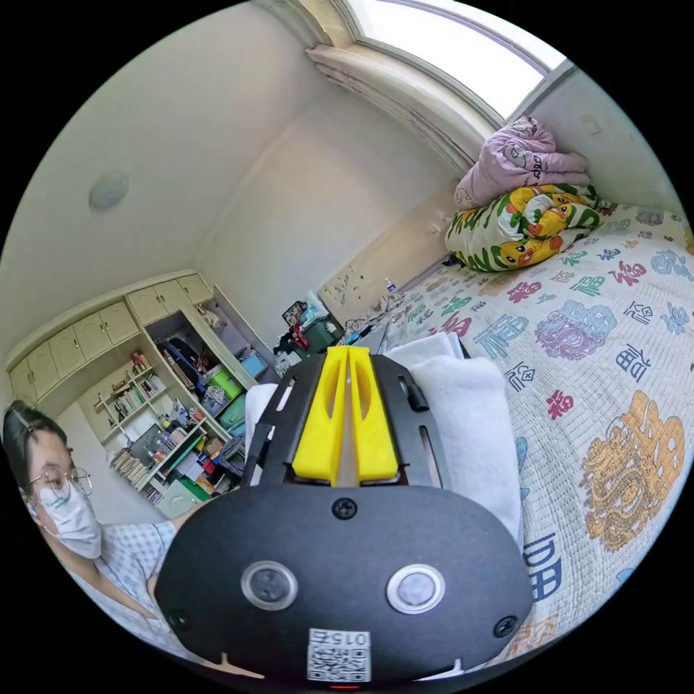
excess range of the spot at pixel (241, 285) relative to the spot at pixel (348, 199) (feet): 4.2
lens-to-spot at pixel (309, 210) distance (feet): 10.8
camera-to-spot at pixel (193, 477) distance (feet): 9.2
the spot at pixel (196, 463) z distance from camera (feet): 10.0
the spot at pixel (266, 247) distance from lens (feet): 12.5
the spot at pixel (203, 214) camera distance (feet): 10.5
